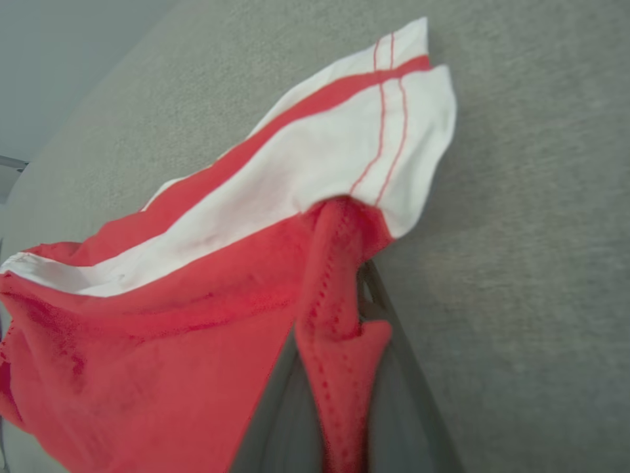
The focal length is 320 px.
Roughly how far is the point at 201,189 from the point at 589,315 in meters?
0.156

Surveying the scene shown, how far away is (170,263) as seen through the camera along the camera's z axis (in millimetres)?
161

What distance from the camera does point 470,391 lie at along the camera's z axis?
0.302 feet

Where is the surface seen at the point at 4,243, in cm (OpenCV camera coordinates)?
(-43.2, 1.0, 45.4)

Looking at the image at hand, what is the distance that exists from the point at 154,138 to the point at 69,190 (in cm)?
15.5

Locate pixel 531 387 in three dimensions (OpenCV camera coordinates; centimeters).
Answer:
(5.9, 4.1, 8.3)

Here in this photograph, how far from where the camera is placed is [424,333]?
3.98 inches

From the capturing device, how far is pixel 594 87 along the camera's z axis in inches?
3.18

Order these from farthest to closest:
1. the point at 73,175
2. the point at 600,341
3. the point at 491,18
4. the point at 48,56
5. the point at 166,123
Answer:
1. the point at 48,56
2. the point at 73,175
3. the point at 166,123
4. the point at 491,18
5. the point at 600,341

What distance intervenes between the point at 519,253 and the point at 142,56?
294 millimetres

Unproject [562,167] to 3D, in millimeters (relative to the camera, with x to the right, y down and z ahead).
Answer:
(68, -19, 84)

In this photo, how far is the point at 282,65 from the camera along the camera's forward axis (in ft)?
0.495

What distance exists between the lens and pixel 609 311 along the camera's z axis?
0.246ft

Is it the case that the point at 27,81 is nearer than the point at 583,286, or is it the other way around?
the point at 583,286

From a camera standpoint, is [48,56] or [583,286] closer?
[583,286]

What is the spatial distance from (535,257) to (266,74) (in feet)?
0.457

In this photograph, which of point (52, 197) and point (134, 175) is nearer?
point (134, 175)

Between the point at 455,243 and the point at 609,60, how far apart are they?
2.54 inches

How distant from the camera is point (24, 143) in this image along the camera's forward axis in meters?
0.852

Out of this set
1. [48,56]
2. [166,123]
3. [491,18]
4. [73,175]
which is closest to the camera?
[491,18]

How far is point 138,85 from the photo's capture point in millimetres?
248

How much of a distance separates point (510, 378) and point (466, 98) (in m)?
0.086

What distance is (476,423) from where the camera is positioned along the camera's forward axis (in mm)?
91
